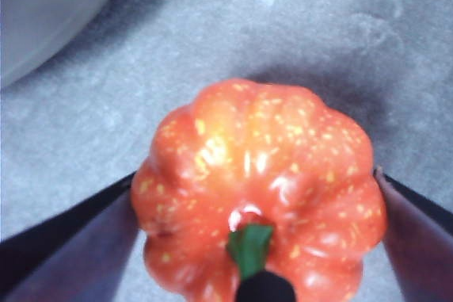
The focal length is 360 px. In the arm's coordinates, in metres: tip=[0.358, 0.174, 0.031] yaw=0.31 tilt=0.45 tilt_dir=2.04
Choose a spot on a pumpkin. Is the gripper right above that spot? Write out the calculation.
Pumpkin: pixel (257, 186)
Where the gripper would land: (259, 179)
Offset right in the picture ≈ 0.002 m
Offset up in the picture ≈ 0.003 m
Picture right, in the arm's axes = (cos(yaw), sin(yaw)) = (cos(0.31), sin(0.31)) = (0.952, 0.305)
Picture up, in the arm's axes = (-sin(yaw), cos(yaw)) = (-0.305, 0.952)
Move = offset right × picture right + offset up × picture up = 0.002 × (0.952, 0.305) + 0.003 × (-0.305, 0.952) = (0.001, 0.003) m
Goal = tip + move = (0.358, 0.174) + (0.001, 0.003) = (0.359, 0.177) m
Distance to move = √(0.001² + 0.003²) = 0.003 m
Lined up (within 0.02 m)? 0.003 < 0.02, so yes
